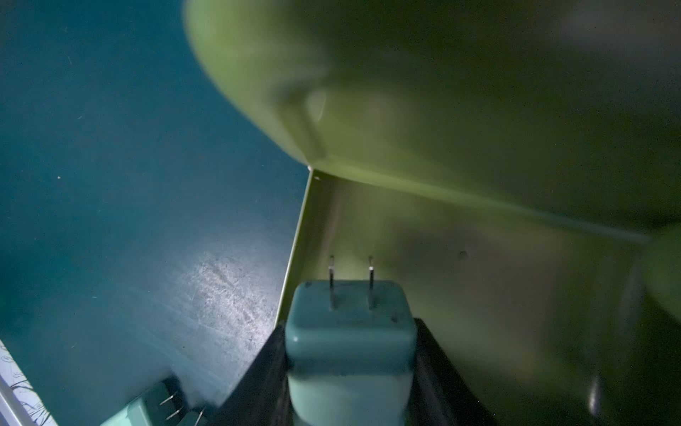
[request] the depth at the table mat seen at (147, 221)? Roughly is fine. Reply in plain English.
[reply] It's about 24 centimeters away.
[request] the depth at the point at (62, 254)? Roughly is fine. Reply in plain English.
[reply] It's about 24 centimeters away.
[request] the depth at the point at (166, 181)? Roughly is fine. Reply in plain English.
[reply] It's about 24 centimeters away.
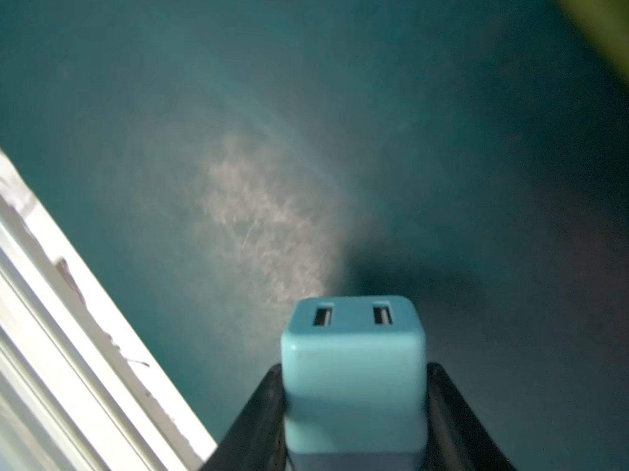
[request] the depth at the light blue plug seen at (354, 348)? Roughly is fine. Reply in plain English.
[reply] It's about 8 centimeters away.
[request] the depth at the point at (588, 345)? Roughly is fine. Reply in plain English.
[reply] It's about 11 centimeters away.
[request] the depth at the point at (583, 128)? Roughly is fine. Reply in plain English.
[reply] It's about 10 centimeters away.
